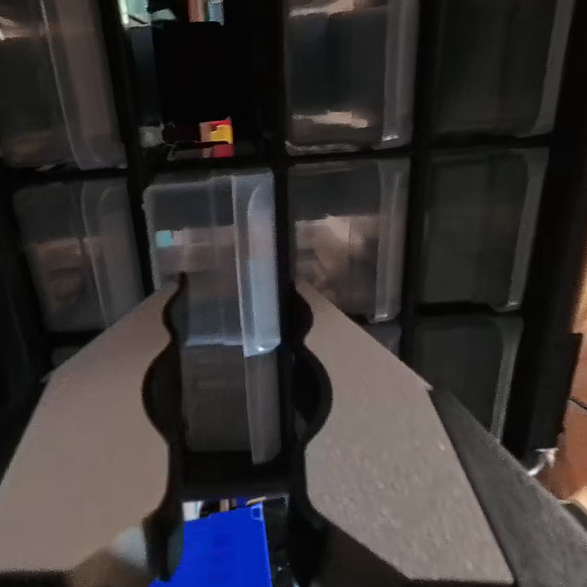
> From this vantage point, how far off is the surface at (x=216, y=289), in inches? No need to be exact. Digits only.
6
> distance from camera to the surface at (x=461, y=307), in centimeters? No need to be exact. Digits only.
20
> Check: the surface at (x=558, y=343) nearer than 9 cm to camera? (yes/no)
No.
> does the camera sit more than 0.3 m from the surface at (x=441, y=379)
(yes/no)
No.
